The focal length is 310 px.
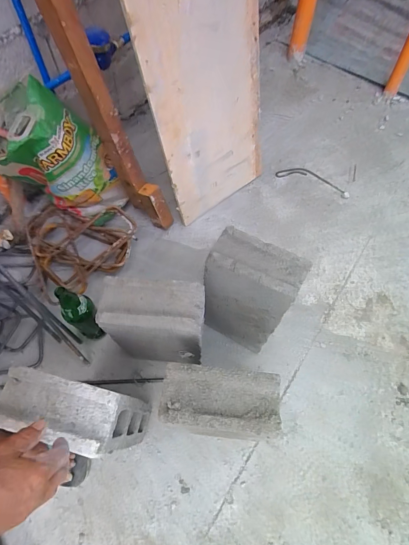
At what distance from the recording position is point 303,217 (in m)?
1.170

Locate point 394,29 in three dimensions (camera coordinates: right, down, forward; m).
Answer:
(0.934, -1.197, 1.554)

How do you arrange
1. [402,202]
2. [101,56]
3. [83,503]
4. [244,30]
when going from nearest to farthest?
1. [83,503]
2. [244,30]
3. [101,56]
4. [402,202]

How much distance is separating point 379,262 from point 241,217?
19.97 inches

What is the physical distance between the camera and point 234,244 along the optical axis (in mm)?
666

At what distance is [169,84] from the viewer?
825 millimetres

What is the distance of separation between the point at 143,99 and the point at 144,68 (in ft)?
2.093

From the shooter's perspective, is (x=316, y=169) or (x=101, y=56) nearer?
(x=101, y=56)

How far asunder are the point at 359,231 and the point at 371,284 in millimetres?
213

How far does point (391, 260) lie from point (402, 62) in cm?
92.9

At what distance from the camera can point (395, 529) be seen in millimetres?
763

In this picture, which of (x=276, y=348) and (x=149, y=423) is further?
(x=276, y=348)

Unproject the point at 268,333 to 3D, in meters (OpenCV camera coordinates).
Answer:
(0.160, 0.155, 0.792)

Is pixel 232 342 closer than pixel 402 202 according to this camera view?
Yes

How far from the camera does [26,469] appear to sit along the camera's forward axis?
336 millimetres

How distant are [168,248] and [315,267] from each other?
0.515m

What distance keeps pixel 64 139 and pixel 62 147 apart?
24mm

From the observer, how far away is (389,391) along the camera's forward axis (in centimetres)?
90.7

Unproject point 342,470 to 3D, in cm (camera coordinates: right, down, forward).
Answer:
(36.0, 51.7, 81.8)

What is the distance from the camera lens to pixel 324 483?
800 millimetres

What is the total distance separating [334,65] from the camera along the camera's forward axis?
5.128 feet

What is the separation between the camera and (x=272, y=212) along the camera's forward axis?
118.2cm

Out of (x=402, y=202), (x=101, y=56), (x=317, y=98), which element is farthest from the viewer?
(x=317, y=98)
